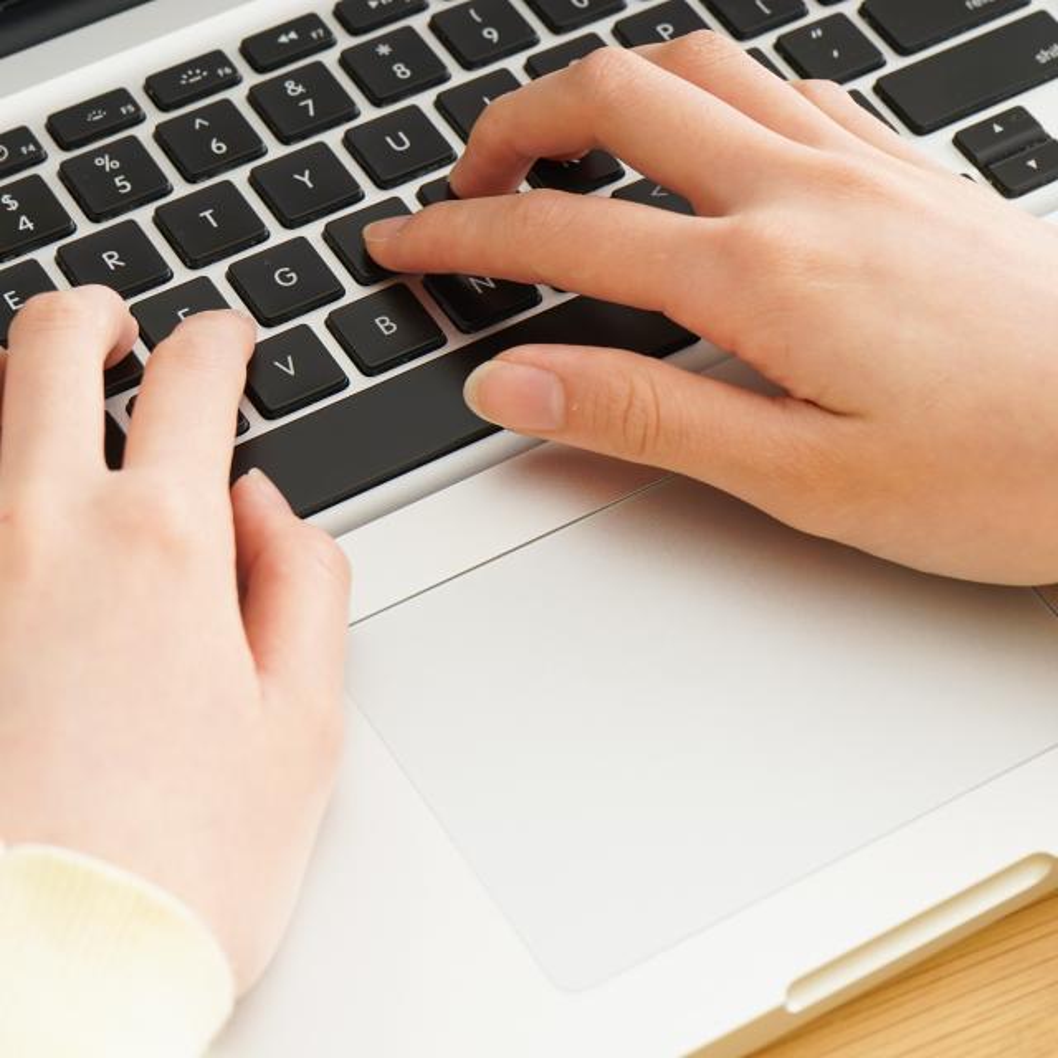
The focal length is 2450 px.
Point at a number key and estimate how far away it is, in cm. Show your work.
Location: (209, 141)
Edge pixels: (161, 144), (260, 138)
Size in the image = √((260 - 161)² + (144 - 138)²) = 99 px
Actual size ≈ 1.8 cm
Distance from the camera = focal length × actual size / size in the image = 2450 × 1.8 / 99 = 44.5 cm
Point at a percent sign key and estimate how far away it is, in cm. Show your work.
Location: (114, 179)
Edge pixels: (63, 182), (164, 174)
Size in the image = √((164 - 63)² + (182 - 174)²) = 101 px
Actual size ≈ 1.9 cm
Distance from the camera = focal length × actual size / size in the image = 2450 × 1.9 / 101 = 46.1 cm
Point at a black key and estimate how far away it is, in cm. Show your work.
Location: (427, 407)
Edge pixels: (235, 476), (655, 314)
Size in the image = √((655 - 235)² + (476 - 314)²) = 450 px
Actual size ≈ 7.8 cm
Distance from the camera = focal length × actual size / size in the image = 2450 × 7.8 / 450 = 42.5 cm
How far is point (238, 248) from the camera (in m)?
0.442
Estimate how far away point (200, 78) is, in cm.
46.3
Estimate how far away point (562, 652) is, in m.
0.404
